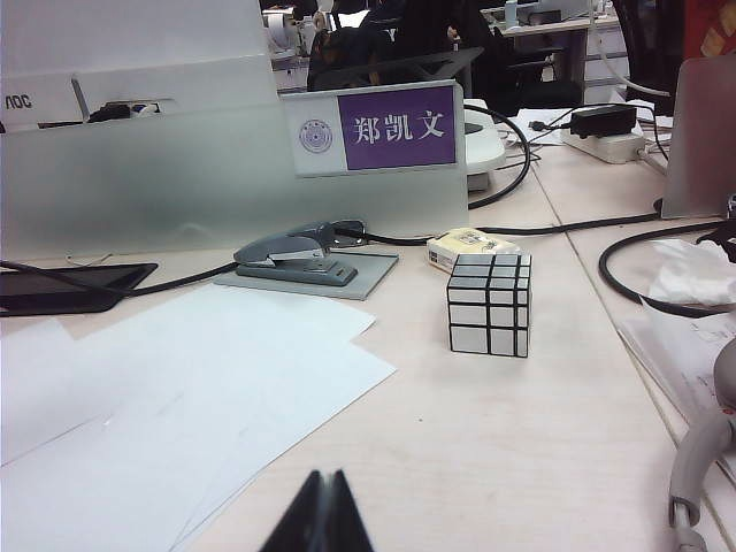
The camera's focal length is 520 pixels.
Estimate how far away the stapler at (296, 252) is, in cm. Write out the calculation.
Real span ≈ 5.5 cm
Endpoints: (294, 281), (298, 228)
Span in pixels = √((298 − 294)² + (281 − 228)²) = 53 px
Distance = focal length × real span ÷ span in pixels = 520 × 5.5 ÷ 53 = 54.0 cm
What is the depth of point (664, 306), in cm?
41.9
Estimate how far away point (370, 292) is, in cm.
50.5
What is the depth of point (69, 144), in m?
0.62
